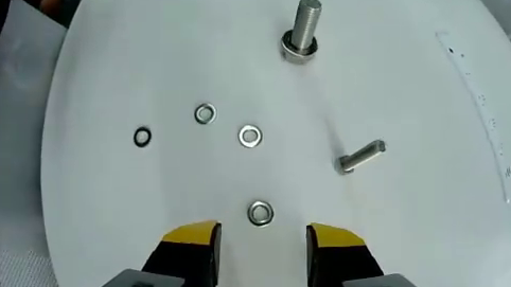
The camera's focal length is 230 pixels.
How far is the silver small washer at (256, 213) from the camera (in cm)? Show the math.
Physical span ≈ 2.0 cm
Edge pixels: (247, 213), (274, 213)
Apparent span = 274 − 247 = 27 px
Depth = focal length × physical span / apparent span = 230 × 2.0 / 27 = 17.0 cm
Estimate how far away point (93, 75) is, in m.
0.200
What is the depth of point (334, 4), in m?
0.248
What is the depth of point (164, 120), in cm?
18.3
